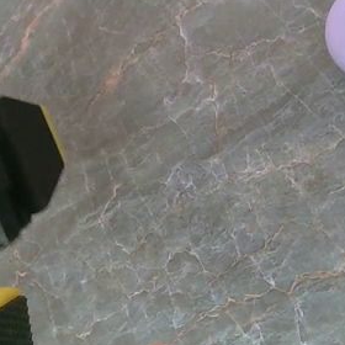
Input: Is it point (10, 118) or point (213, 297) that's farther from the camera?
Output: point (213, 297)
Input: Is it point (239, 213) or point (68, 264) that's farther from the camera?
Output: point (68, 264)
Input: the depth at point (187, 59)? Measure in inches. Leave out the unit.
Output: 11.2
